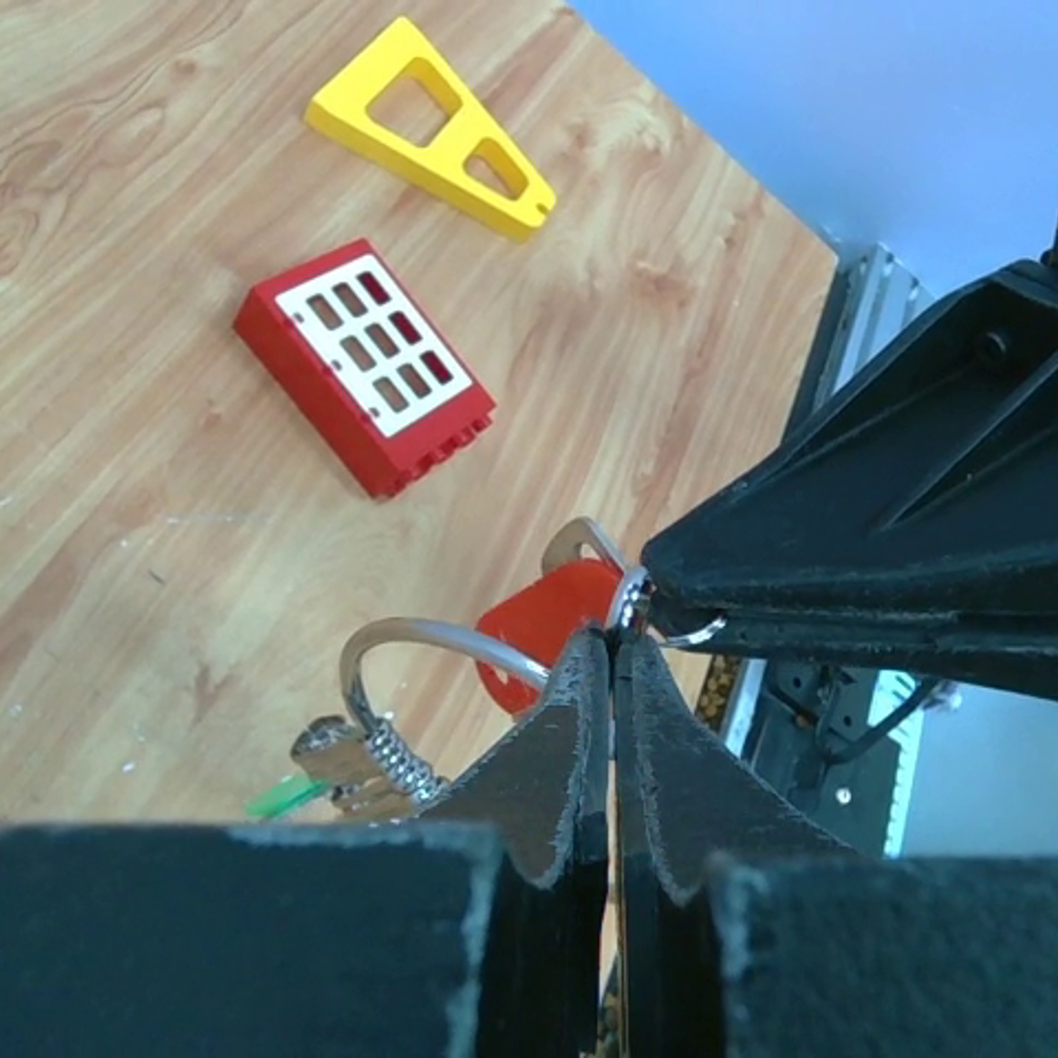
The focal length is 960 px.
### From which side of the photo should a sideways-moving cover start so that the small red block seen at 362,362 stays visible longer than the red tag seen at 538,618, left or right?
Right

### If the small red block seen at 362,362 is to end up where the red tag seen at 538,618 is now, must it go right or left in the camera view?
Right

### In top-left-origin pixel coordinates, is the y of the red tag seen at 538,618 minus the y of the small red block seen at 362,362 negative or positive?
Positive

